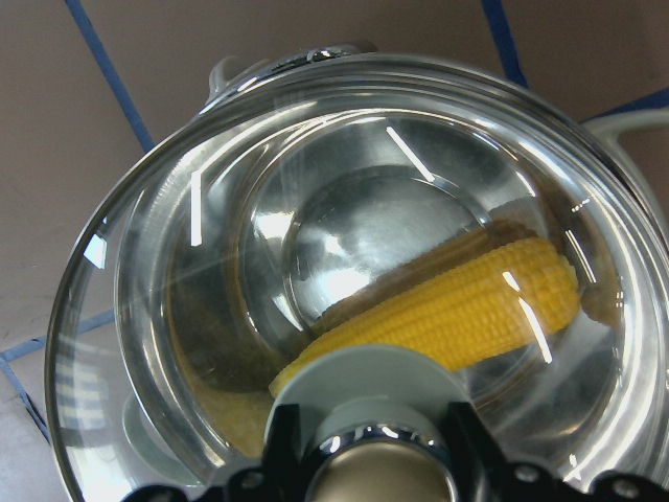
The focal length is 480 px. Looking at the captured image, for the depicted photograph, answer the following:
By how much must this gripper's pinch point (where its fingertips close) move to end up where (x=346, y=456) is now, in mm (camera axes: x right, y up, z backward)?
(-9, 5, 31)

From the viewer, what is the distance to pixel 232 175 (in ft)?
0.73

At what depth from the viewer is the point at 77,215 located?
1.215 feet

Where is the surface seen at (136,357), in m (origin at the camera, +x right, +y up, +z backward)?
(-0.096, -0.052, -0.228)

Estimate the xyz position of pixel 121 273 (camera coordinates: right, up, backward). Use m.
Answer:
(-0.097, -0.011, -0.214)

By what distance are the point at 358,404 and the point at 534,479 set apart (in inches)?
2.19

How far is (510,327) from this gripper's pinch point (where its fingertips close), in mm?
104

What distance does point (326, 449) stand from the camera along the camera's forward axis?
13.2 centimetres

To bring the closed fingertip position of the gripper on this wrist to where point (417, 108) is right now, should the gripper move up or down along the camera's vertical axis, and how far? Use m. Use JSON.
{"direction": "up", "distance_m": 0.112}

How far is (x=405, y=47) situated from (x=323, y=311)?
16.9cm

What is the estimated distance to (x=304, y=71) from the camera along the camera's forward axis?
176 millimetres

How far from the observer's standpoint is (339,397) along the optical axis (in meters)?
0.15

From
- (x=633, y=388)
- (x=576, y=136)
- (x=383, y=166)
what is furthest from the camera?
(x=383, y=166)

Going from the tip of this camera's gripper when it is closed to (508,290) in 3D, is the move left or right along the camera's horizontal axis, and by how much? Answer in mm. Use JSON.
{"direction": "right", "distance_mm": 69}

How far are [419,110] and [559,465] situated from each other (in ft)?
0.57

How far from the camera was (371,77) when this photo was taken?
0.18 metres

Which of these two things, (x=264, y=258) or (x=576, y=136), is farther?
(x=264, y=258)

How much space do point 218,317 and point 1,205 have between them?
247 mm

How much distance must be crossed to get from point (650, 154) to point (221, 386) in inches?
10.95

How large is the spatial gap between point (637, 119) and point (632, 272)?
56mm

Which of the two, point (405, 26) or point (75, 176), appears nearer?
point (405, 26)

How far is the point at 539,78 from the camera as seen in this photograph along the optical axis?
28.1 centimetres

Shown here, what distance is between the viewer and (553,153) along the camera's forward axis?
170mm

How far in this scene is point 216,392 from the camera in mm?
254

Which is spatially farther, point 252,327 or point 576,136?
point 252,327

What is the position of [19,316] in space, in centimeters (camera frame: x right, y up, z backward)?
(-27.7, -5.9, -41.4)

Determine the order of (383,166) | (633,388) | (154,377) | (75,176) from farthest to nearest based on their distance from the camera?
(75,176), (383,166), (154,377), (633,388)
